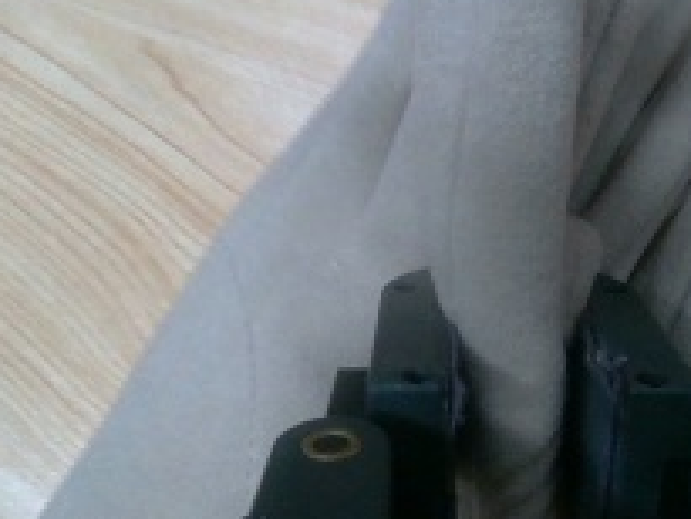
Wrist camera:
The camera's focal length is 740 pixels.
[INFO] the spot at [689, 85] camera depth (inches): 3.9
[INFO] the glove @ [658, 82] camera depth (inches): 4.0
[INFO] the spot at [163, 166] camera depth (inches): 6.7
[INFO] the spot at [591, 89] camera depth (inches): 3.7
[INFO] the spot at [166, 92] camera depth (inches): 7.0
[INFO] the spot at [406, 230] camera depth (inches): 4.6
